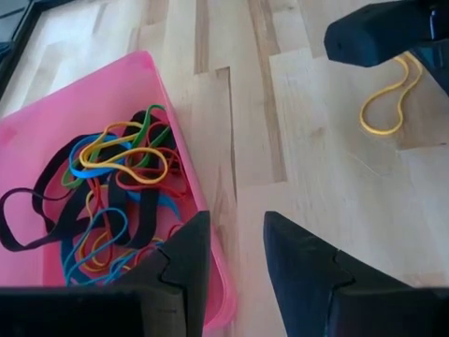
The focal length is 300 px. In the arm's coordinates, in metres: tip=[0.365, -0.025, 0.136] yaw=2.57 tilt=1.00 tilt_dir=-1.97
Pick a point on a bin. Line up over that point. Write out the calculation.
Bin: pixel (21, 140)
Spot straight below the gripper: (275, 304)
Offset right in the image ≈ -0.248 m
Offset up in the image ≈ 0.172 m
Image right, in the arm's axes = (cos(yaw), sin(yaw)) = (cos(2.57), sin(2.57)) = (-0.841, 0.541)
Image up, in the arm's axes = (-sin(yaw), cos(yaw)) = (-0.541, -0.841)
Move = offset right * image right + offset up * image up = -0.248 * (-0.841, 0.541) + 0.172 * (-0.541, -0.841) = (0.116, -0.279) m
Goal = tip + move = (0.365, -0.025) + (0.116, -0.279) = (0.481, -0.304) m
Length of the move = sqrt(0.116^2 + (-0.279)^2) = 0.302 m
Lined up before the move (within 0.02 m)? 0.302 >= 0.02, so no
